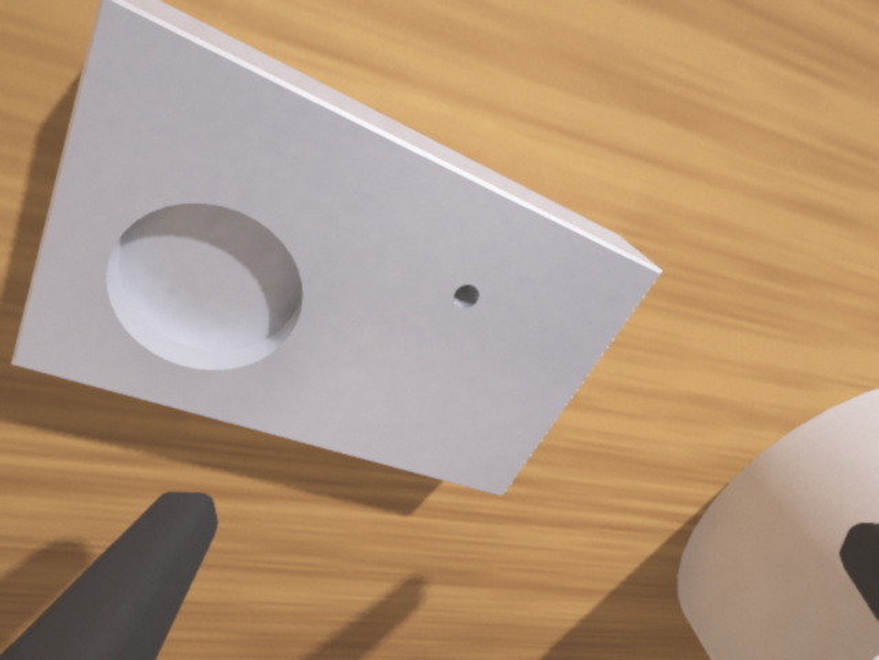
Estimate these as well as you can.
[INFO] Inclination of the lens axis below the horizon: 58°
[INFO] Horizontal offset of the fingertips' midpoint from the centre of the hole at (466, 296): 0.023m
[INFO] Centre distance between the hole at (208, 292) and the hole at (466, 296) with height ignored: 0.039m
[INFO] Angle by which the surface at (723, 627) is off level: 90°
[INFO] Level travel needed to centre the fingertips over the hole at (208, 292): 0.050m
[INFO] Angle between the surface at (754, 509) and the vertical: 0°
